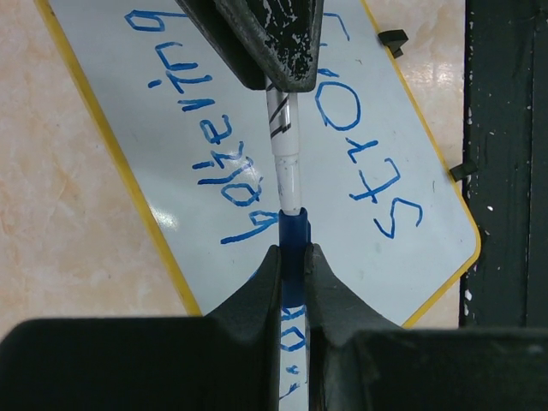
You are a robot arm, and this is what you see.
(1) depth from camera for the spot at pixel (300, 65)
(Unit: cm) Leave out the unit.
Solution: 10.8
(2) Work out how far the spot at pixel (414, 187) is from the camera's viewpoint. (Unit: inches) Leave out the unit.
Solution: 12.6
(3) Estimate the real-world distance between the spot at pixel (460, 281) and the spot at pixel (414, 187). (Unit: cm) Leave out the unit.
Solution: 14.1
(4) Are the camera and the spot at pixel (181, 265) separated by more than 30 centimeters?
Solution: no
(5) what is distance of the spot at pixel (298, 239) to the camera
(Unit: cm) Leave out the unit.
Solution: 13.8
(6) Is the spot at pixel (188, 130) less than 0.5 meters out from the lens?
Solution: yes
